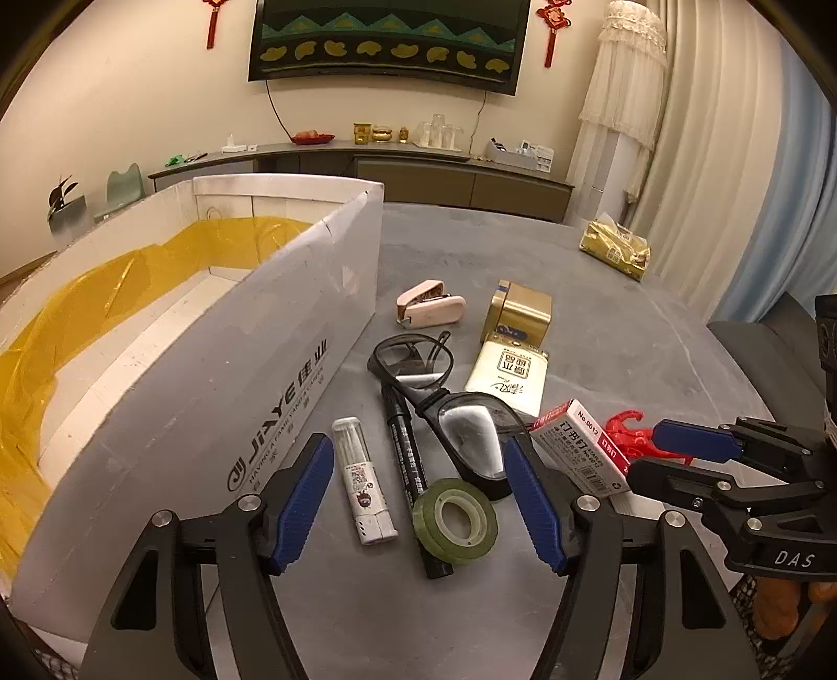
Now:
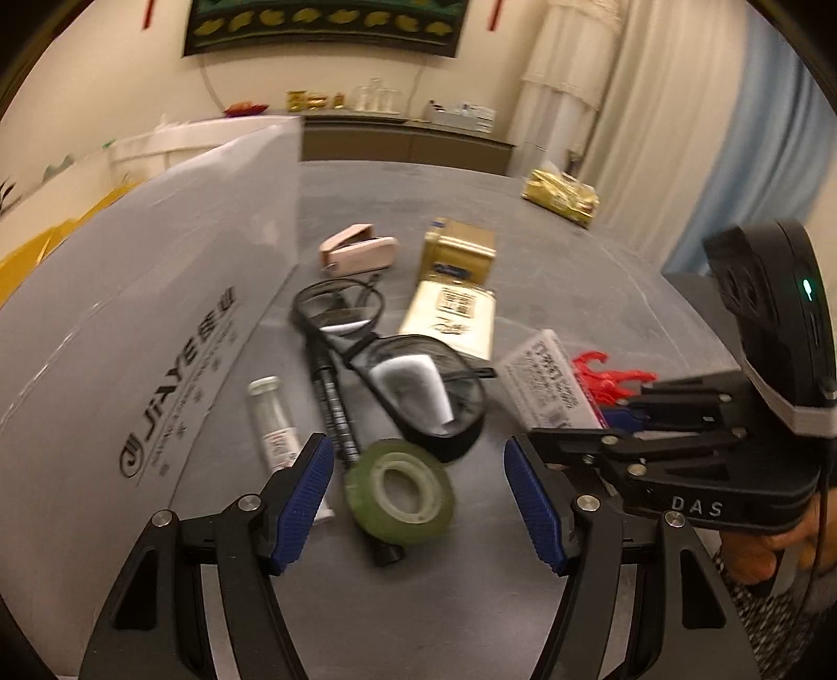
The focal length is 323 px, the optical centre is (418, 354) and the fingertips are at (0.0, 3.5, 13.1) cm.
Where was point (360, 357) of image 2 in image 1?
[432, 409]
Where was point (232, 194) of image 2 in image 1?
[329, 264]
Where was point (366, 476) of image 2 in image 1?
[429, 506]
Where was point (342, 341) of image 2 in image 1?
[416, 393]
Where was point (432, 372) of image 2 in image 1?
[488, 423]
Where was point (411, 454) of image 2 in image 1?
[467, 491]
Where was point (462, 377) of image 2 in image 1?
[514, 431]
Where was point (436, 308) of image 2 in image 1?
[497, 368]
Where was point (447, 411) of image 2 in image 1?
[498, 457]
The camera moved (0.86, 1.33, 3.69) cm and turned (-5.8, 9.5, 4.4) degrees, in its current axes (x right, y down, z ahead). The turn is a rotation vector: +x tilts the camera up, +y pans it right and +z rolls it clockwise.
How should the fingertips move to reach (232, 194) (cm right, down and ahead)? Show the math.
Match in image 1: (329, 264)
Lens distortion: too large to triangulate
Estimated depth ≈ 12.3 cm
Right of the camera ≈ -9.1 cm
Down from the camera ≈ -7.8 cm
From the fingertips = (right, down, depth) - fingertips = (-9.1, -7.8, 12.3) - (0.0, 3.5, 13.1) = (-9.1, -11.3, -0.8) cm
Is that point where the fingertips would close? no
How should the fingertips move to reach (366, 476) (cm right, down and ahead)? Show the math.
Match in image 1: (429, 506)
Lens distortion: too large to triangulate
Estimated depth ≈ 12.8 cm
Right of the camera ≈ -2.2 cm
Down from the camera ≈ 5.1 cm
From the fingertips = (right, down, depth) - fingertips = (-2.2, 5.1, 12.8) - (0.0, 3.5, 13.1) = (-2.2, 1.6, -0.3) cm
Is that point where the fingertips would close? maybe
